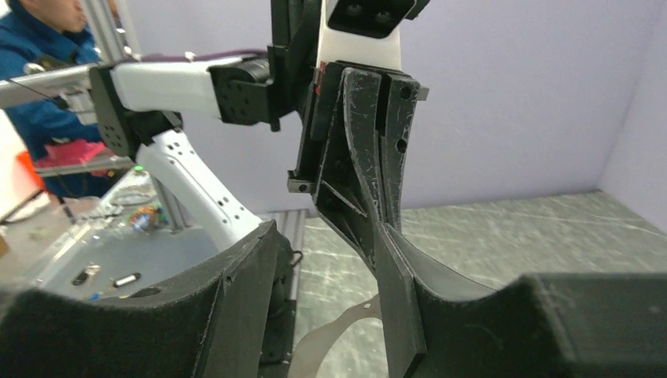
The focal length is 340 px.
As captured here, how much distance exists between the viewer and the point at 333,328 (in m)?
0.504

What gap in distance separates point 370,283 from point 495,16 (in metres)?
0.541

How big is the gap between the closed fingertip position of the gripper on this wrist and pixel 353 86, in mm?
93

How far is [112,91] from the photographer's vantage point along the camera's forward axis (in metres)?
0.419

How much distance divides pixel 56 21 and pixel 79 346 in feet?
4.350

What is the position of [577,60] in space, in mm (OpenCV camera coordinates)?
(478, -255, 677)

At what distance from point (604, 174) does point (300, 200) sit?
72.5 centimetres

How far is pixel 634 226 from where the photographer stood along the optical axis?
0.671 metres

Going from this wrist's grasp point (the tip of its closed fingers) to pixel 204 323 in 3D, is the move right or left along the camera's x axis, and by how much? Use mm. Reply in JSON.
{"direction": "left", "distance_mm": 21}

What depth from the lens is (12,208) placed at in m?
2.530

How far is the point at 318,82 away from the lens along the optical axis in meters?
0.211

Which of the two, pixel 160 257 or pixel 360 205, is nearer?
pixel 360 205

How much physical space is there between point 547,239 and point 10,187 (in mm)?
3436

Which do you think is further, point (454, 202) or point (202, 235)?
point (454, 202)

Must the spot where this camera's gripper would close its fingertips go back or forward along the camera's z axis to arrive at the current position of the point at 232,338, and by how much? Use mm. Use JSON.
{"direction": "back", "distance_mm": 65}

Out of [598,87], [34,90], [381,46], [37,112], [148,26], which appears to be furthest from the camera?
[37,112]

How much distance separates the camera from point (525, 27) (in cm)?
64.2

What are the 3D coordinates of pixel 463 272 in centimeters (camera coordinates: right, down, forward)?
(22.0, 15.1, 60.4)

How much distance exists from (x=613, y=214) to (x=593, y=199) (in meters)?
0.060

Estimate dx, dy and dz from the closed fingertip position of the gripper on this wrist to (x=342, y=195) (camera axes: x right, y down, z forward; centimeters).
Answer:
(0.8, -1.3, 7.6)

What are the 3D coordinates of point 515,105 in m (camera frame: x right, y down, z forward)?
(0.372, -0.172, 0.717)

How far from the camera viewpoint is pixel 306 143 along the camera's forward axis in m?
0.236

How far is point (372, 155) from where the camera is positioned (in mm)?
206

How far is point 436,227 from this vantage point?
2.381ft

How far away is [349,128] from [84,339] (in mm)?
174

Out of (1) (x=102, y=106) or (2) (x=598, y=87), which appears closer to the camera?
(1) (x=102, y=106)

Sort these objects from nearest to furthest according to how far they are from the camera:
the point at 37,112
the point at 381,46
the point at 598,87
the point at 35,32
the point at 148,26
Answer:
the point at 381,46
the point at 148,26
the point at 598,87
the point at 35,32
the point at 37,112
